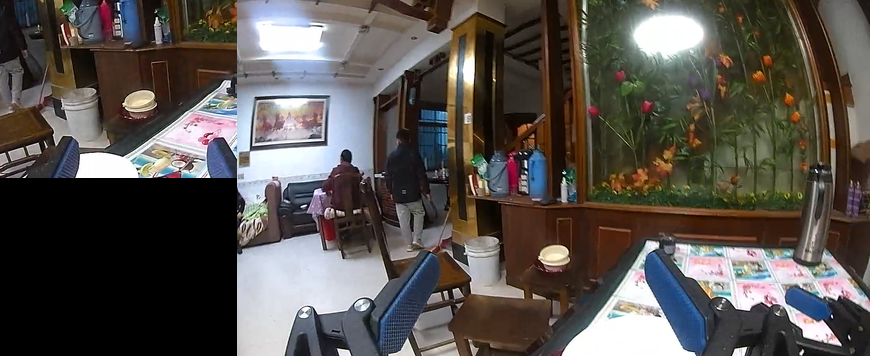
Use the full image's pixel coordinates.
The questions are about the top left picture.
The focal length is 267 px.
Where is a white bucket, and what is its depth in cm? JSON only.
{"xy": [83, 112], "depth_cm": 201.4}
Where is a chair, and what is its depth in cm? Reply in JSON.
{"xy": [5, 121], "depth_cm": 135.6}
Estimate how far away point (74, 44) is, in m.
2.08
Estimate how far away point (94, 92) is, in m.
2.10
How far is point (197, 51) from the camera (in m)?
1.58
